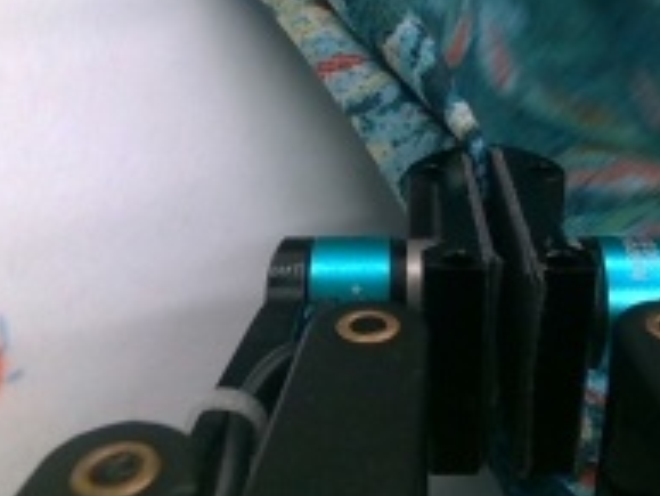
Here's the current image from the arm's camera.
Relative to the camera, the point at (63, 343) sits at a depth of 11 cm.
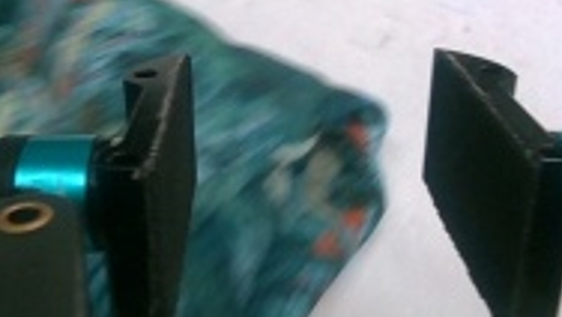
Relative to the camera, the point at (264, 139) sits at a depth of 19 cm.
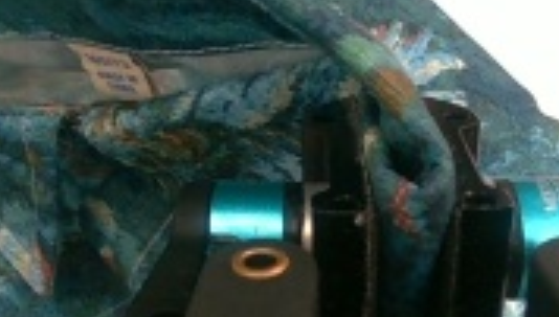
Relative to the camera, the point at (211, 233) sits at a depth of 9 cm.
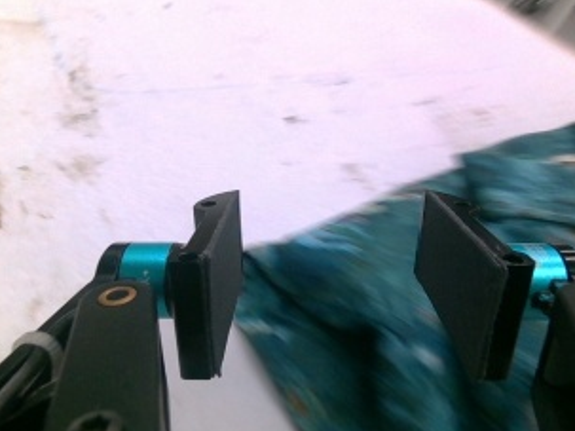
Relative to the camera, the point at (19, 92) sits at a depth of 21 cm.
